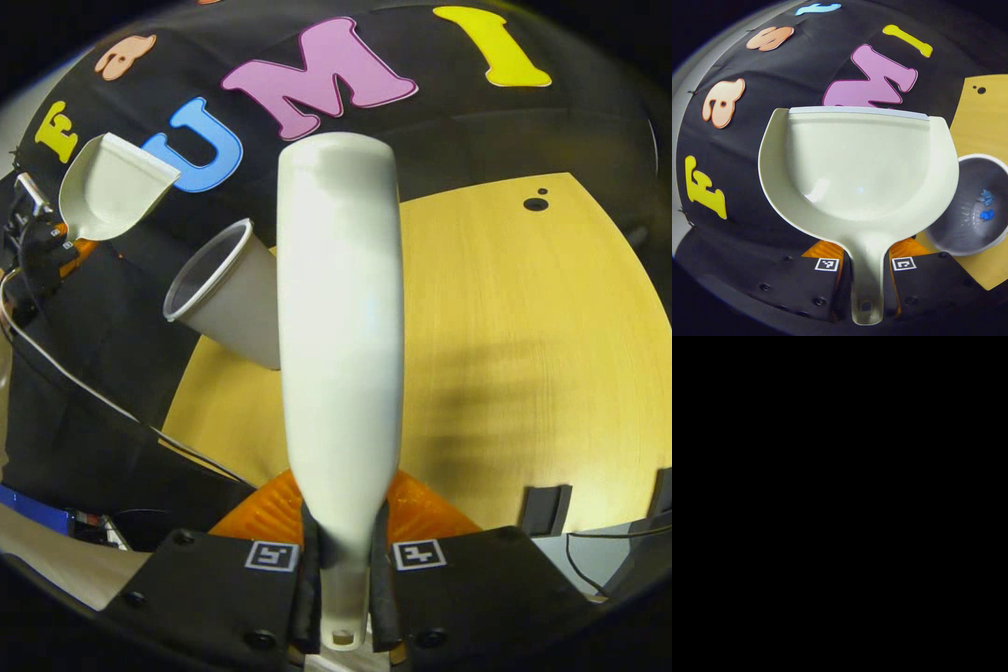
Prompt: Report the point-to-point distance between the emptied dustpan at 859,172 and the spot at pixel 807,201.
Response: ~5.8 cm

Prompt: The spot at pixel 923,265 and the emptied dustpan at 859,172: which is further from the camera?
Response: the emptied dustpan at 859,172

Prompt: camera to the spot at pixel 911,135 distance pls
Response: ~13.6 cm

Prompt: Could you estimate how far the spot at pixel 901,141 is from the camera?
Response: ~13.7 cm

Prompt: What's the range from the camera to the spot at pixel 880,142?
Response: ~13.9 cm

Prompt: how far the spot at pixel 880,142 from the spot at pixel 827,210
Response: ~9.0 cm

